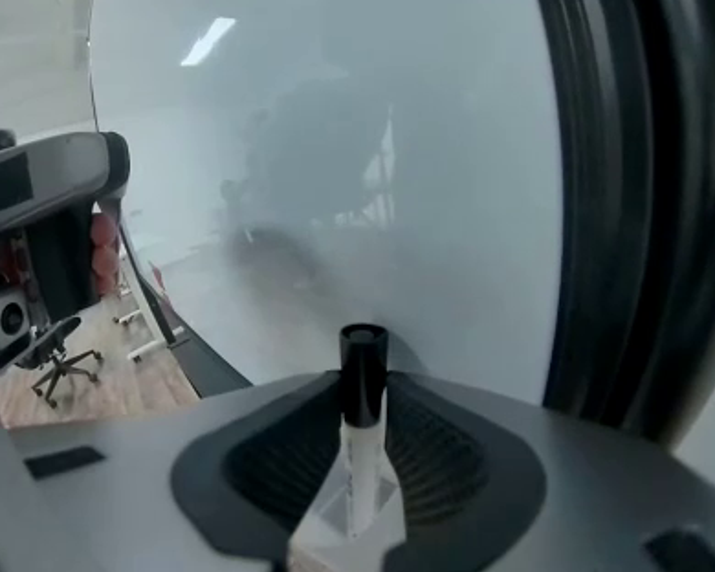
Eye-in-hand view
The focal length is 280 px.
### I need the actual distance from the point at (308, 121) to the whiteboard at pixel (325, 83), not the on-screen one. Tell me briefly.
Roughly 0.018 metres in a straight line.

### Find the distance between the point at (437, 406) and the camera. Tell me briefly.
Somewhere near 0.086 metres.

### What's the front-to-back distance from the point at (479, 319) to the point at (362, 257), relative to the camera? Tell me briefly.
The gap is 0.022 metres.

